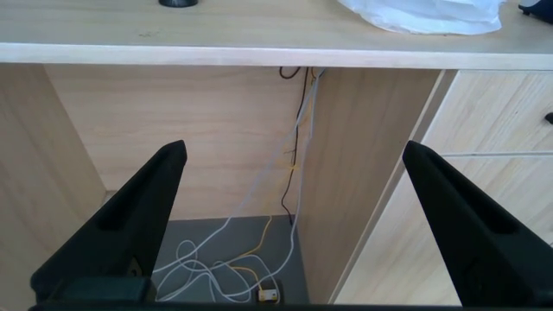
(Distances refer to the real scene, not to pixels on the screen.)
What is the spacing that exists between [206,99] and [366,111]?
0.525m

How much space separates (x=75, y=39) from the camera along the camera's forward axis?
28.4cm

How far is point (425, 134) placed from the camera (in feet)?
1.302

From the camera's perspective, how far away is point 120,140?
96.0 cm

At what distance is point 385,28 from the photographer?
353 mm

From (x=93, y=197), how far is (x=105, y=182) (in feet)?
0.292

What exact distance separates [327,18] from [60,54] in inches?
12.05

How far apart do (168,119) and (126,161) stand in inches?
9.93

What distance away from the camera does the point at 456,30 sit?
13.73 inches

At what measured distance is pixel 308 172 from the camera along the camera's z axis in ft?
3.335

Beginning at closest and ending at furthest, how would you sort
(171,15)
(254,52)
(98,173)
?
(254,52), (171,15), (98,173)

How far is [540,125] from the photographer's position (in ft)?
1.337

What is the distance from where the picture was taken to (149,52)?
283mm

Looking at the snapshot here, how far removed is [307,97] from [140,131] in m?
0.557

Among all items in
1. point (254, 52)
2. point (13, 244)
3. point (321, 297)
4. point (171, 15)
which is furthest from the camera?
point (321, 297)

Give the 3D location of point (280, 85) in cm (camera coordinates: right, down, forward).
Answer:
(0.6, -22.5, 87.8)

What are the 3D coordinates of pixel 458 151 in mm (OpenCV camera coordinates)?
(267, -12, 426)

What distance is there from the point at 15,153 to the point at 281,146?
0.736m

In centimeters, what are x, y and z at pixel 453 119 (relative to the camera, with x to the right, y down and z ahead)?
(23.3, -5.3, 38.3)

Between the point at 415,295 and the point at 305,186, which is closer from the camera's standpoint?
the point at 415,295

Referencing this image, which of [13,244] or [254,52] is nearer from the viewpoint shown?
[254,52]

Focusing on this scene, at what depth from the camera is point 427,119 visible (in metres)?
0.387

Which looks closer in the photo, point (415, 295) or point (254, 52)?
point (254, 52)
